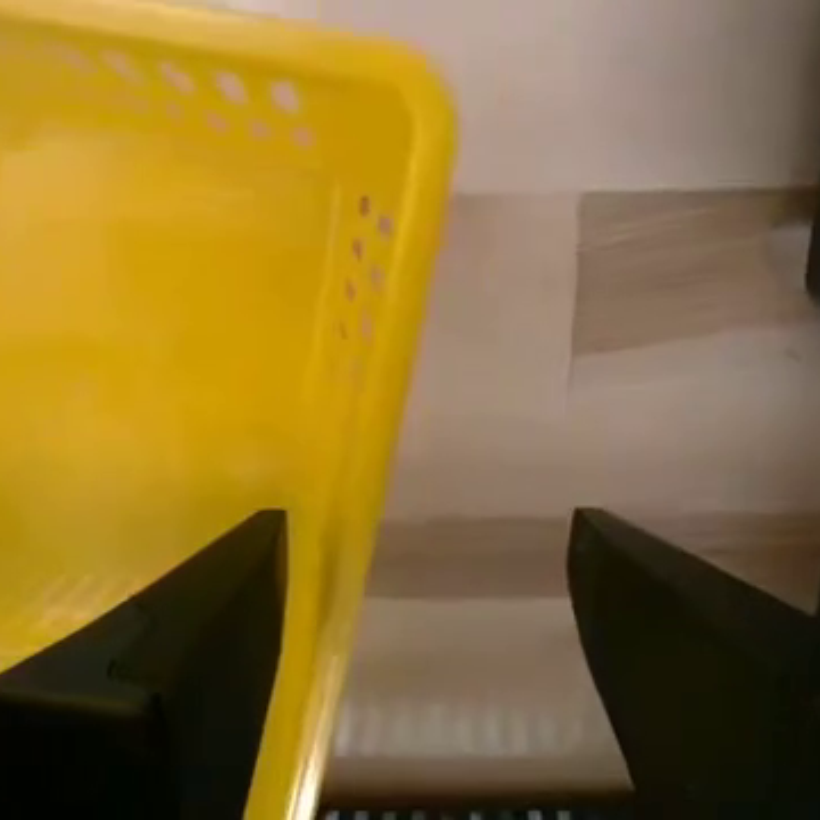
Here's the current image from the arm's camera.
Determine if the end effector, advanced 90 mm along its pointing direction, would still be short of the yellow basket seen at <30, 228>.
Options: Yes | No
No
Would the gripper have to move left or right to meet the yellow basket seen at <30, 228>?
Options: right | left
left
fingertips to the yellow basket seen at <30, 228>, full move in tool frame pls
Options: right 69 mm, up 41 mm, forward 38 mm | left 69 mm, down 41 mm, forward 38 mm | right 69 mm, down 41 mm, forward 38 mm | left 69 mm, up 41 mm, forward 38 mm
left 69 mm, up 41 mm, forward 38 mm
